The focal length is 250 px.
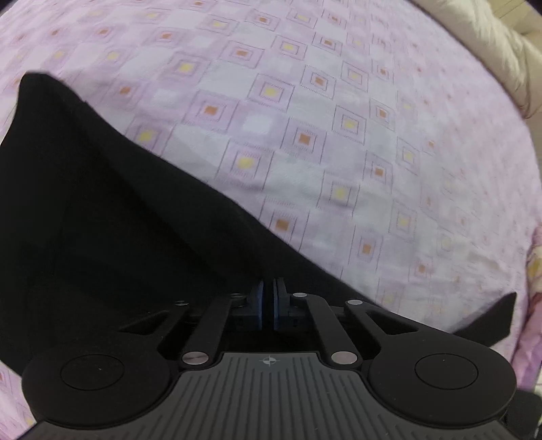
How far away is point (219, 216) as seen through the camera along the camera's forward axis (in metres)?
0.158

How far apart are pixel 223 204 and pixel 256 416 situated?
13.1 cm

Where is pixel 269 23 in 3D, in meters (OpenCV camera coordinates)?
(-0.004, -0.232, 0.227)

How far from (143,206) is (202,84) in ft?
0.382

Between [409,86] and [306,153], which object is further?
[409,86]

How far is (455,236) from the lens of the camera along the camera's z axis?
25.4 centimetres

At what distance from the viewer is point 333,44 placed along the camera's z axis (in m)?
0.249

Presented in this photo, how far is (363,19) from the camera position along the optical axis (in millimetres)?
296

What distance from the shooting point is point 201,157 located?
180mm

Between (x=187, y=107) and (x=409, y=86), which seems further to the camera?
(x=409, y=86)

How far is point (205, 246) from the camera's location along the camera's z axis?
0.157 m

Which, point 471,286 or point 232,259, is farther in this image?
point 471,286

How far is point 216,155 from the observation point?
0.184 meters

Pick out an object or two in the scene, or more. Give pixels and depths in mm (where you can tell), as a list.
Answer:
- pants (119, 237): 147 mm
- quilt (474, 44)
- sheet (339, 135): 219 mm

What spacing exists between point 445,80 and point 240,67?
15.20 inches

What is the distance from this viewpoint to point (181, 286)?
0.504 ft

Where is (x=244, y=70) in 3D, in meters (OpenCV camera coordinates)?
(-0.027, -0.141, 0.203)

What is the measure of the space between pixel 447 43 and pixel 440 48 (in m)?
0.103
